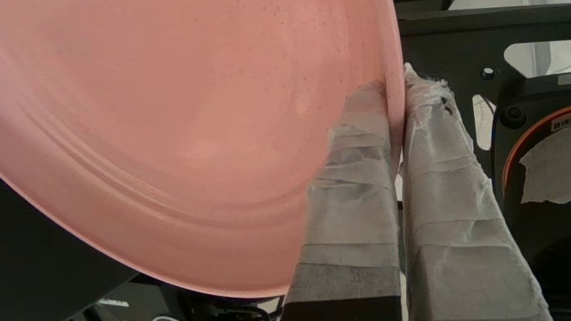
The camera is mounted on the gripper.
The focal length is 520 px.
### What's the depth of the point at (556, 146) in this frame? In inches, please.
7.8in

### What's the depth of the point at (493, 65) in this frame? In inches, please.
9.2in

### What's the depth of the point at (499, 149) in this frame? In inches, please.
9.3in

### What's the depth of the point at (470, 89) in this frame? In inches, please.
9.6in

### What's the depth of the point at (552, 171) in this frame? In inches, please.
7.4in

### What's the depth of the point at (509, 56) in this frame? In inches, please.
9.4in

